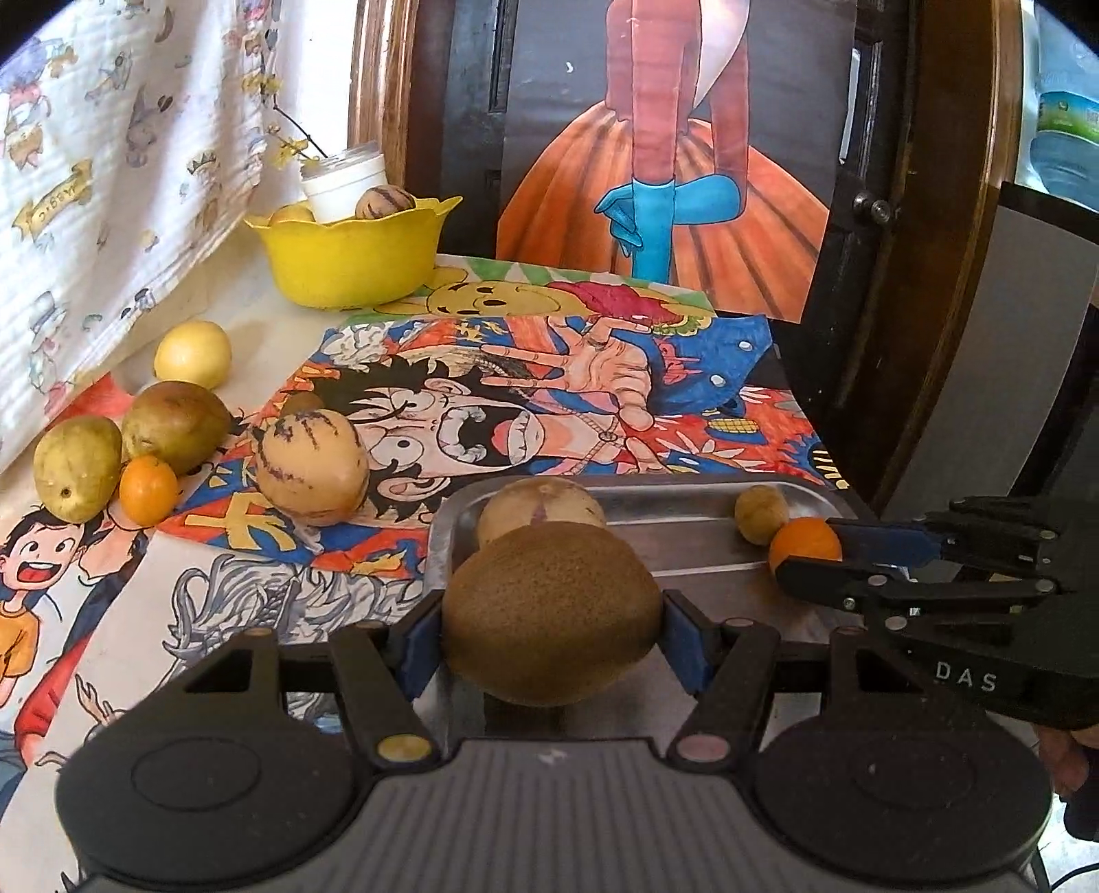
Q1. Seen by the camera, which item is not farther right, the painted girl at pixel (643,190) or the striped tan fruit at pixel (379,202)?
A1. the striped tan fruit

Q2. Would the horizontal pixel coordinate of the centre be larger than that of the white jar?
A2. yes

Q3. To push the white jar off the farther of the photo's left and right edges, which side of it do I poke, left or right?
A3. left

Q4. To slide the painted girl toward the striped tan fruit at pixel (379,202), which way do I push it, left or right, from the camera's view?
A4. left

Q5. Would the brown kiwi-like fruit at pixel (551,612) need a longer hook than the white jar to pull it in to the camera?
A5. no

